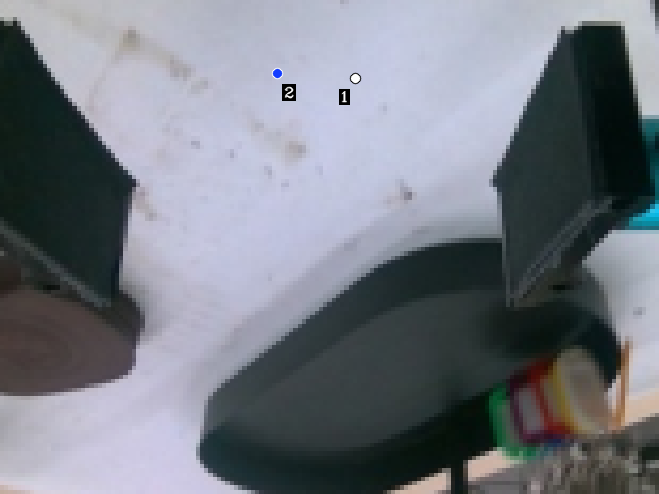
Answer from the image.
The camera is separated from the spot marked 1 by 209mm.
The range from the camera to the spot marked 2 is 209mm.
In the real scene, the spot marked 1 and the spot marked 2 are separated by 27mm, point to point.
